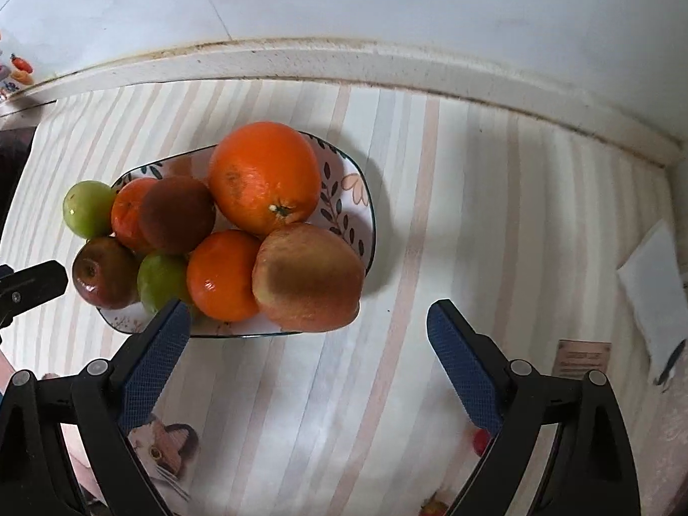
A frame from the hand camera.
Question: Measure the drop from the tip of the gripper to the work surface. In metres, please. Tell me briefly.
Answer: The tool tip's height over the work surface is 0.102 m.

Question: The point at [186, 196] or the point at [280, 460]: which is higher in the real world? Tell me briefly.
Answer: Of the point at [186, 196] and the point at [280, 460], the point at [186, 196] is higher.

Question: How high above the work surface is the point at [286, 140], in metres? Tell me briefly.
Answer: Measured up from the work surface, the point at [286, 140] is at 0.075 m.

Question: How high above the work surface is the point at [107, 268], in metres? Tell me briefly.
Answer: Measured up from the work surface, the point at [107, 268] is at 0.057 m.

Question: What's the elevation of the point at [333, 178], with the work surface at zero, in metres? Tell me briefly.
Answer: Measured up from the work surface, the point at [333, 178] is at 0.017 m.

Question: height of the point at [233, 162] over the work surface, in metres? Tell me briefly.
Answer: Relative to the work surface, the height of the point at [233, 162] is 0.080 m.

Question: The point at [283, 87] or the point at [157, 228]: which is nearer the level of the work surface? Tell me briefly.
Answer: Of the point at [283, 87] and the point at [157, 228], the point at [283, 87] is lower.

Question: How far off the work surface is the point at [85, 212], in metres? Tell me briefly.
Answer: The point at [85, 212] is 0.069 m above the work surface.

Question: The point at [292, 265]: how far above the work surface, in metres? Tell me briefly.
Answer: The point at [292, 265] is 0.078 m above the work surface.

